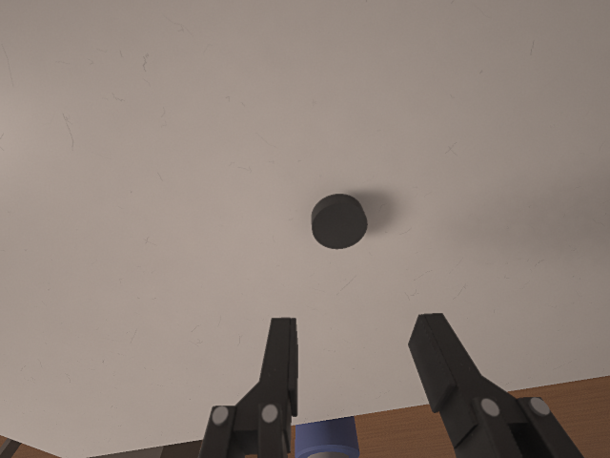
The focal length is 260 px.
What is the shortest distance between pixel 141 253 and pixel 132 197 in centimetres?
4.2

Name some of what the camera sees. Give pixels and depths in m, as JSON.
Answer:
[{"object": "cap", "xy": [338, 221], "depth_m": 0.147}]

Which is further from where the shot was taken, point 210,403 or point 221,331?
point 210,403

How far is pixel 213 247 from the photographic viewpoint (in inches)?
6.70

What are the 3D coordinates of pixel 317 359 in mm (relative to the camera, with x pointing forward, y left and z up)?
(249, -12, -126)

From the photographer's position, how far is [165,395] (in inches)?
11.18

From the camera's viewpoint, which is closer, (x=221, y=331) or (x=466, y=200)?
(x=466, y=200)

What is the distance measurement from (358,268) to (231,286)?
0.09 m

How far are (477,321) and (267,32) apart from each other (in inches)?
10.04

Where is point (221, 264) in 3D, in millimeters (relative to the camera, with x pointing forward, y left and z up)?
(179, 58, -25)

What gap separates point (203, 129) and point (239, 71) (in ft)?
0.11

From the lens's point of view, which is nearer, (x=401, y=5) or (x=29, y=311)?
(x=401, y=5)

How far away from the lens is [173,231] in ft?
0.53

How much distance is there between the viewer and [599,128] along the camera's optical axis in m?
0.13

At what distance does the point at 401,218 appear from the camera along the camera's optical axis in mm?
161

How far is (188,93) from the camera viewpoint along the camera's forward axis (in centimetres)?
11.9

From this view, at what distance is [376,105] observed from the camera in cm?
12.4

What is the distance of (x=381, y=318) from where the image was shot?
216mm
